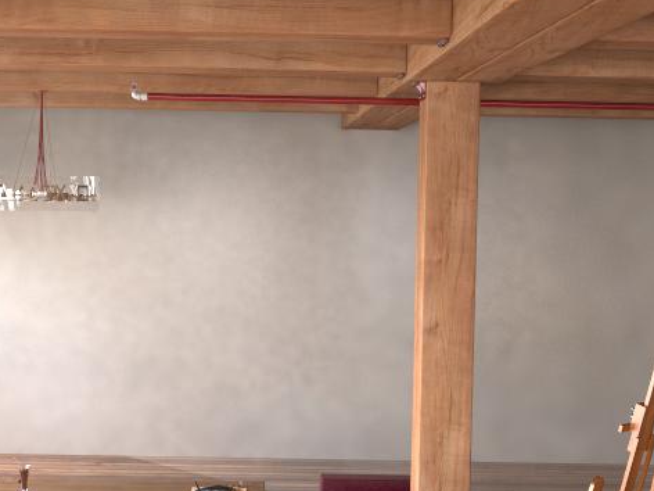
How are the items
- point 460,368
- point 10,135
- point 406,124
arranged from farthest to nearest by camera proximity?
point 10,135
point 406,124
point 460,368

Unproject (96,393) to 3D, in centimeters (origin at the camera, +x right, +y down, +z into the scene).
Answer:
(-215, 138, 1136)

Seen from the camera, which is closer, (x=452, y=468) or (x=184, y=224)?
(x=452, y=468)

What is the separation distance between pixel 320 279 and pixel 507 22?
23.0ft

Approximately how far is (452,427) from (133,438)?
5.26 meters

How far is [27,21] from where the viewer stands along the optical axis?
517 cm

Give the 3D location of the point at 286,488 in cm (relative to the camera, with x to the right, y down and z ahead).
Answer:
(-35, 204, 1029)

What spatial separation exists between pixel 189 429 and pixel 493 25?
295 inches

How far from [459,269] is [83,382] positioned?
5552 mm

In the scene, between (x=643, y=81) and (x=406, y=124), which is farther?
(x=406, y=124)

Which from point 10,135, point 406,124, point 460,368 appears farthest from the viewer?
point 10,135

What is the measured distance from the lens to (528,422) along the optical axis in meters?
11.6

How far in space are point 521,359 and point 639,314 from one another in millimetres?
1182

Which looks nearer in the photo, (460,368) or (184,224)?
(460,368)

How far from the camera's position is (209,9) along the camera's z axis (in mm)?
5216

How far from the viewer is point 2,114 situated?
11205mm

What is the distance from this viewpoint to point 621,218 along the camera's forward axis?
38.1 ft

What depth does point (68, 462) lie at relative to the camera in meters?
11.0

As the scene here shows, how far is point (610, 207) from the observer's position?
11613 millimetres

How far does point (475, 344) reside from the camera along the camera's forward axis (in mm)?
11575

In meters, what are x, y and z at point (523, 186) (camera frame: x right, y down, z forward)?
(1.82, -0.55, 11.56)

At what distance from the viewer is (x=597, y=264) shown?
1163cm

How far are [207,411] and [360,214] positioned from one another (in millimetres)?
2332
